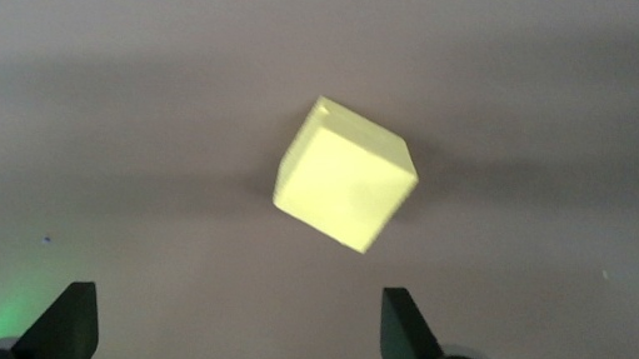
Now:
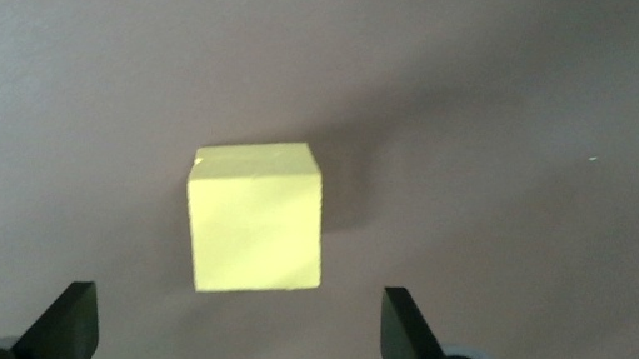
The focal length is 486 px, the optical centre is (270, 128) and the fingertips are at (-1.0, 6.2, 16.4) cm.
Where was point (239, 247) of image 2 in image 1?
[325, 193]
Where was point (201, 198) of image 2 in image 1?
[322, 144]
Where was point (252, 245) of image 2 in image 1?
[335, 197]
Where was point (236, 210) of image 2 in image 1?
[340, 166]
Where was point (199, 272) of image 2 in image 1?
[285, 193]
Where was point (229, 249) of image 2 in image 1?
[316, 190]
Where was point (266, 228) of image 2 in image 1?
[354, 191]
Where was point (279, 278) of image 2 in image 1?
[339, 230]
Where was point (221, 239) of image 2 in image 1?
[315, 180]
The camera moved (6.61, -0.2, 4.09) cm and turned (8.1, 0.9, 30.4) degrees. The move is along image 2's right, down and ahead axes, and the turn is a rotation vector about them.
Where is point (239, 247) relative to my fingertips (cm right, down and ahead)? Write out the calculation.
In image 1: (325, 193)
Lens distortion: small
With the camera's turn undone = (325, 193) rotated by (-8.1, -0.9, -30.4) degrees = (363, 225)
Parallax in x = 363 - 239 = 124 px
Pixels from centre = 363 - 270 = 93 px
Depth = (focal length * move right - pixels from centre * move ahead) / parallax = (486 * 6.61 - 93 * 4.09) / 124 = (3212.46 - 380.37) / 124 = 2832.09 / 124 = 22.8 cm
Right of the camera = (x - centre x) * depth / focal length = (239 - 270) * 22.8 / 486 = -1.5 cm
Down from the camera = (y - centre y) * depth / focal length = (247 - 128) * 22.8 / 486 = 5.6 cm
Offset = (right, down, depth) - fingertips = (-1.5, 5.6, 22.8) - (-1.0, 6.2, 16.4) = (-0.5, -0.6, 6.4) cm
Between the fingers? no
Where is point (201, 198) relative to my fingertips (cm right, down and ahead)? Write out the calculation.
In image 1: (322, 144)
Lens distortion: small
With the camera's turn undone = (322, 144) rotated by (-8.1, -0.9, -30.4) degrees = (334, 183)
Parallax in x = 334 - 201 = 133 px
Pixels from centre = 334 - 270 = 64 px
Depth = (focal length * move right - pixels from centre * move ahead) / parallax = (486 * 6.61 - 64 * 4.09) / 133 = (3212.46 - 261.76) / 133 = 2950.7 / 133 = 22.2 cm
Right of the camera = (x - centre x) * depth / focal length = (201 - 270) * 22.2 / 486 = -3.2 cm
Down from the camera = (y - centre y) * depth / focal length = (198 - 128) * 22.2 / 486 = 3.2 cm
Offset = (right, down, depth) - fingertips = (-3.2, 3.2, 22.2) - (-1.0, 6.2, 16.4) = (-2.2, -3.0, 5.8) cm
Between the fingers? no
